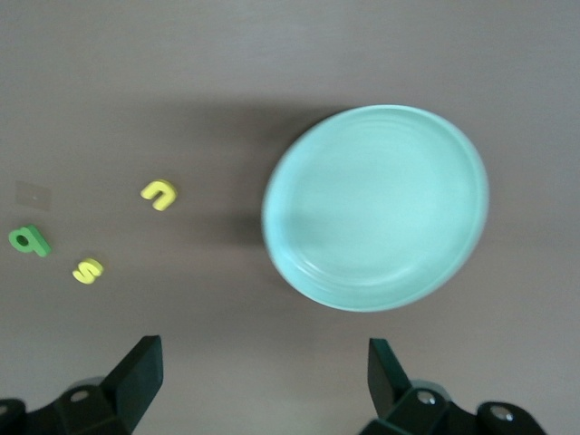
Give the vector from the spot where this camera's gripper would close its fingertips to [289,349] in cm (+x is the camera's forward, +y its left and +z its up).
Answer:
(23.5, -0.8, -8.9)

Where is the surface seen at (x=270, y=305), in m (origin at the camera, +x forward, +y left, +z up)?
(0.375, 0.023, -0.093)

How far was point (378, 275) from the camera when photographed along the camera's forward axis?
14.07 inches

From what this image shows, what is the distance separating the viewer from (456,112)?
0.306 metres

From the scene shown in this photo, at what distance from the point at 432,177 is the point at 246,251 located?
0.625ft

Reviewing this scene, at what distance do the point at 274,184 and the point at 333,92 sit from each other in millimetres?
92

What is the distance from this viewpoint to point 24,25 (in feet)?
0.881

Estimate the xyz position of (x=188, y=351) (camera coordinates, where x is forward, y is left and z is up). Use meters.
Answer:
(0.395, 0.117, -0.150)

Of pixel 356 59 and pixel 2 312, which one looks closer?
pixel 356 59

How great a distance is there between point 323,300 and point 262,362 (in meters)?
0.122

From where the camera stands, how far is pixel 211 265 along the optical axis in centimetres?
35.4

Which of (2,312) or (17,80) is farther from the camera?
(2,312)

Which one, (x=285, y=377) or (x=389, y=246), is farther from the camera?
(x=285, y=377)

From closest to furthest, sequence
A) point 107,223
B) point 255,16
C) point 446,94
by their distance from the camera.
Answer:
point 255,16
point 446,94
point 107,223

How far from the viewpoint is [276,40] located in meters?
0.279

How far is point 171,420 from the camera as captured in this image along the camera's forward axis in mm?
436

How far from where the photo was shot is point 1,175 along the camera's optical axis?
1.019 ft

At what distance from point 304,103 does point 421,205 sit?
0.475ft

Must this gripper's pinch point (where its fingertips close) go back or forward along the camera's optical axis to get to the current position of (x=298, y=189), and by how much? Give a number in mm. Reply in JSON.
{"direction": "forward", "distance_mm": 154}

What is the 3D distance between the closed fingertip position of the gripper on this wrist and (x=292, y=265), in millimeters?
176

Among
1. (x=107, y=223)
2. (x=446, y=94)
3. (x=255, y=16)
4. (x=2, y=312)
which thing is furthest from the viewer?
(x=2, y=312)

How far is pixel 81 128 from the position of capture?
29.9cm

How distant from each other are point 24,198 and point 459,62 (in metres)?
0.403

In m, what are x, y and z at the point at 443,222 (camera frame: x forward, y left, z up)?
(0.334, -0.144, -0.003)

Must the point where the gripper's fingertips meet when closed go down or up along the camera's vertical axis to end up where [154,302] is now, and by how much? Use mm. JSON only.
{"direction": "down", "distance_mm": 28}

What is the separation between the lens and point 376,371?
0.133 meters

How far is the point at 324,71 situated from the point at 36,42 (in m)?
0.229
